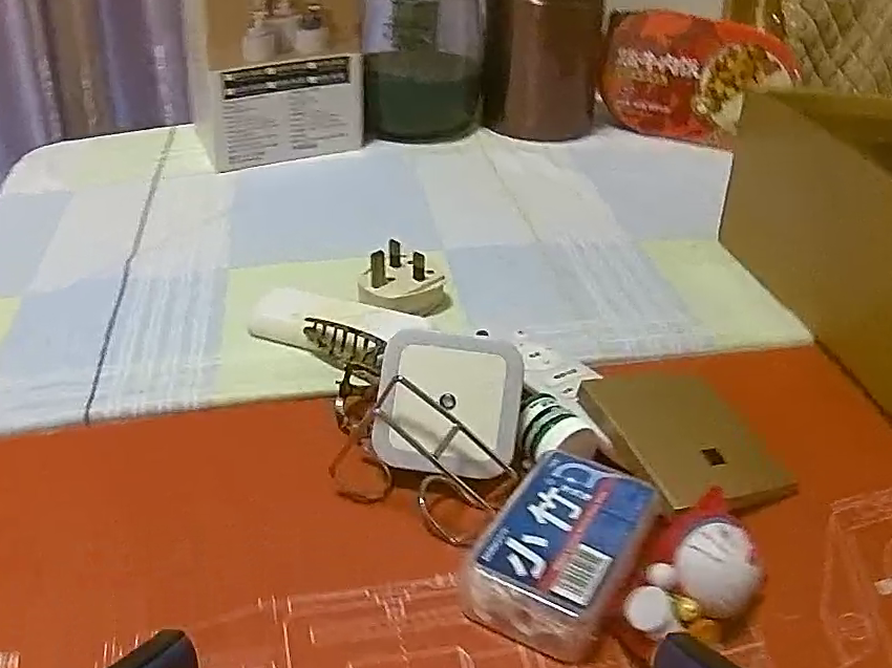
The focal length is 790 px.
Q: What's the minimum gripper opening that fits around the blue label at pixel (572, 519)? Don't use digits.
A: Fifty-one millimetres.
